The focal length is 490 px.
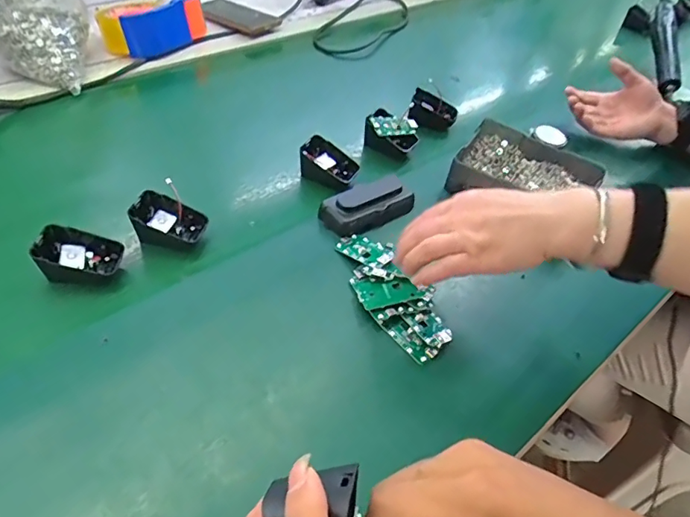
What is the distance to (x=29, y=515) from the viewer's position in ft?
1.05

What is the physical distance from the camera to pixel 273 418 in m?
0.38

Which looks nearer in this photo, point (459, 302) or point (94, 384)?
point (94, 384)

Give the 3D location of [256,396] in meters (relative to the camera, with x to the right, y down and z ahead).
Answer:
(-0.070, 0.109, 0.387)

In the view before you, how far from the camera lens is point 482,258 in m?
0.38

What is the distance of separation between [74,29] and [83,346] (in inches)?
20.18

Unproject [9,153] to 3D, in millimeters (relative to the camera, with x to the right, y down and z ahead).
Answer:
(-453, -142, 663)

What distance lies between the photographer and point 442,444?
407 millimetres

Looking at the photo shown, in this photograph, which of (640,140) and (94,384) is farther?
(640,140)

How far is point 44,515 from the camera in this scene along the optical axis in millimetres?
321

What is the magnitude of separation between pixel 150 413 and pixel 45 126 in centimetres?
55.7

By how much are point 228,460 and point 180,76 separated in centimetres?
68.5

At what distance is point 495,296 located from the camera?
47.9 centimetres

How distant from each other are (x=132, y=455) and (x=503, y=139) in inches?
21.16

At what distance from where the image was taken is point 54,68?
662 millimetres

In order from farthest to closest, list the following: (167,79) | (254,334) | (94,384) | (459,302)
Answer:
1. (167,79)
2. (459,302)
3. (254,334)
4. (94,384)

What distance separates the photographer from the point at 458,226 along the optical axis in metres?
0.39

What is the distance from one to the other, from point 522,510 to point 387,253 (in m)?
0.31

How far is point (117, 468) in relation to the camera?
1.111ft

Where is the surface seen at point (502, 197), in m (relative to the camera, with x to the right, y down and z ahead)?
(0.126, -0.049, 0.393)

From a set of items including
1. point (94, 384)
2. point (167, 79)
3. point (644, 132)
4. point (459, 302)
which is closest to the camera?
point (94, 384)

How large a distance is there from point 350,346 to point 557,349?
0.20 metres

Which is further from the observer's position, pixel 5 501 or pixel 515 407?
pixel 515 407
